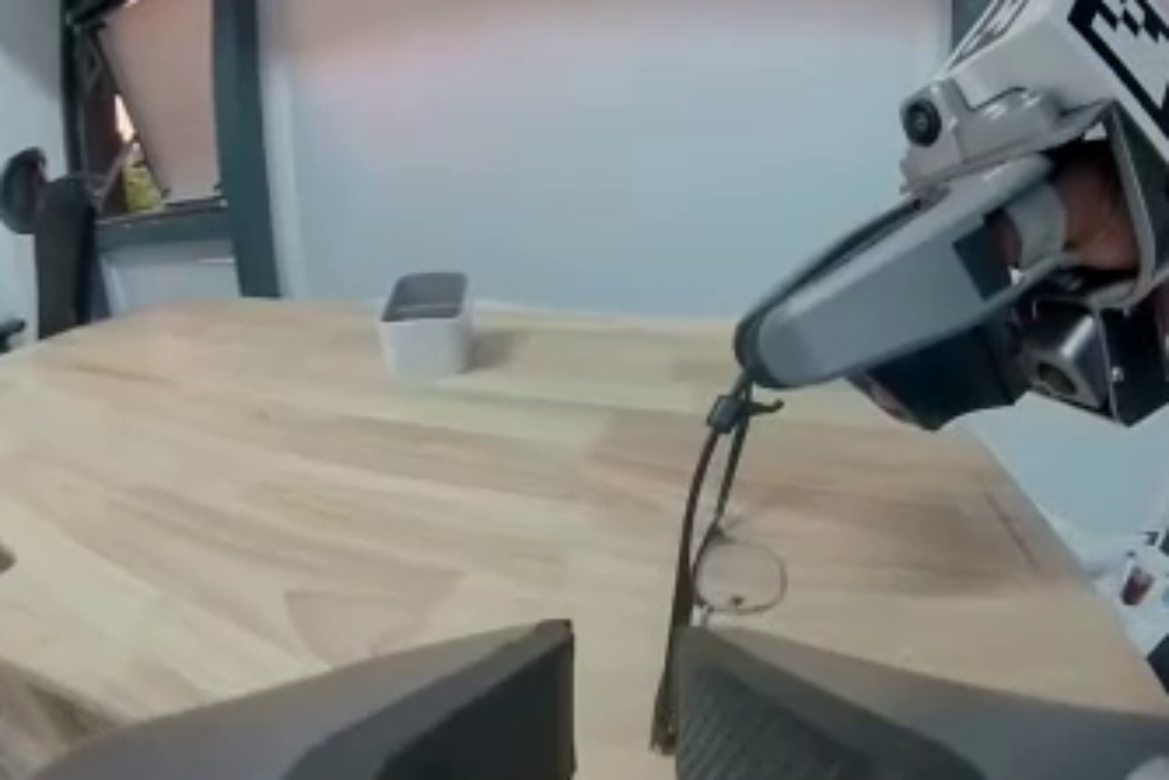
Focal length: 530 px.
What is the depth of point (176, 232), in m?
1.363
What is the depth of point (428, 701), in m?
0.075
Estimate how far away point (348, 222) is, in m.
1.278
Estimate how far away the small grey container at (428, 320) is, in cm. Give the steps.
True size ≈ 9.2 cm
Edge pixels: (379, 327), (467, 327)
Size in the image = 467 - 379 = 88 px
Distance from the camera = focal length * true size / size in the image = 530 * 9.2 / 88 = 55.4 cm
